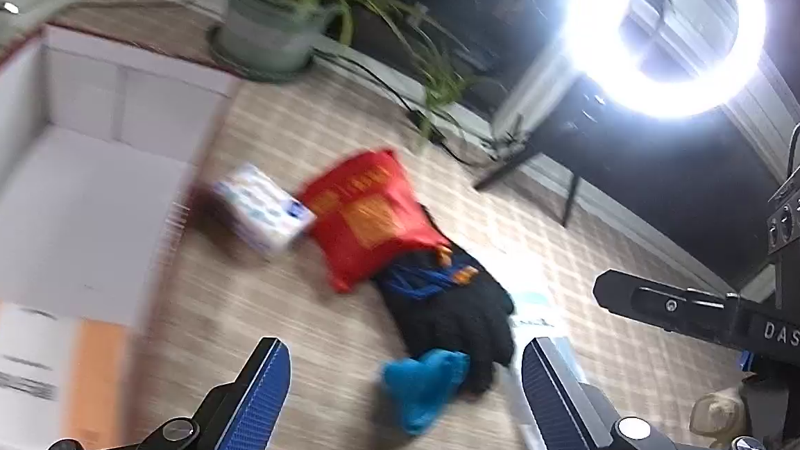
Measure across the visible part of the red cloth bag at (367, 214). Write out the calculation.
Actual size ≈ 9.2 cm
Endpoints: (315, 239), (413, 193)
Apparent size = √((413 - 315)² + (239 - 193)²) = 108 px
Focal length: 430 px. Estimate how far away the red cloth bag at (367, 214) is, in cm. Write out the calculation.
Distance = focal length · actual size / apparent size = 430 · 9.2 / 108 = 36.6 cm
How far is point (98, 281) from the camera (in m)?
0.233
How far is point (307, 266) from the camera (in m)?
0.341
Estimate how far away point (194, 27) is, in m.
0.498
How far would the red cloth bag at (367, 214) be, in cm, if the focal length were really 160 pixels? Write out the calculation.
Distance = focal length · actual size / apparent size = 160 · 9.2 / 108 = 13.6 cm
